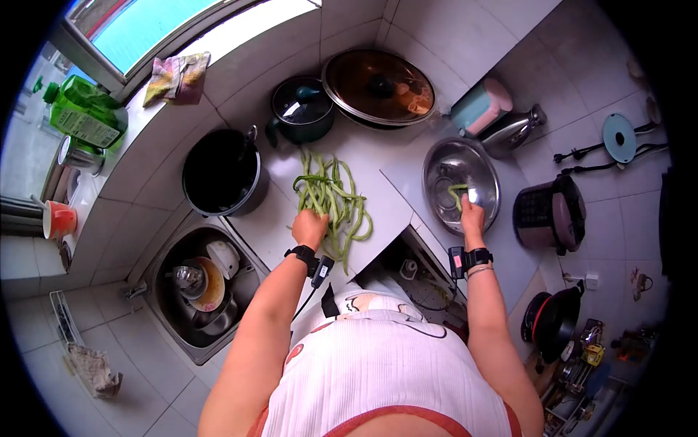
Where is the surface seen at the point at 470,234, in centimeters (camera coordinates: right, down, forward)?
(29.3, 2.1, 42.4)

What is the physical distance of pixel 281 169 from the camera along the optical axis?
1.469 m

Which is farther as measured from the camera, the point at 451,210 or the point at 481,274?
the point at 451,210

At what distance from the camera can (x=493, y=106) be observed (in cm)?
45.5

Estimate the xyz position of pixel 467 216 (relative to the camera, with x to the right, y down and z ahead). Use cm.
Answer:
(29.4, -1.8, 44.1)

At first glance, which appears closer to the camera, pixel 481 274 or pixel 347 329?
pixel 347 329

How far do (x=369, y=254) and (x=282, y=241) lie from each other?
0.845ft

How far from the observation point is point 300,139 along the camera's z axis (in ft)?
2.022

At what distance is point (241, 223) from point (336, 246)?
29.4 cm

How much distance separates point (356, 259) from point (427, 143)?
496mm

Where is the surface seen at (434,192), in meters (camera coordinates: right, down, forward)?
(0.312, -0.102, 0.656)

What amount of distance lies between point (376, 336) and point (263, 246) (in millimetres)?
463

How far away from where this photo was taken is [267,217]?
0.633 metres

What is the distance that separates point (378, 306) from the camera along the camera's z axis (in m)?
0.424

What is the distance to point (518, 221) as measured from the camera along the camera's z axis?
61.7cm

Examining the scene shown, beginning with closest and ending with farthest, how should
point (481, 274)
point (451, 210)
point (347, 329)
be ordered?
point (347, 329), point (481, 274), point (451, 210)

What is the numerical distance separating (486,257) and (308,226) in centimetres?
40.1

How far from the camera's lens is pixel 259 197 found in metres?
0.619

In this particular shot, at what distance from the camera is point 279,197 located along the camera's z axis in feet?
2.079

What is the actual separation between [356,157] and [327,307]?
0.429 m

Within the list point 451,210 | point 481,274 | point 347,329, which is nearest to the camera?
point 347,329

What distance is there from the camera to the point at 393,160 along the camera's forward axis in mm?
688
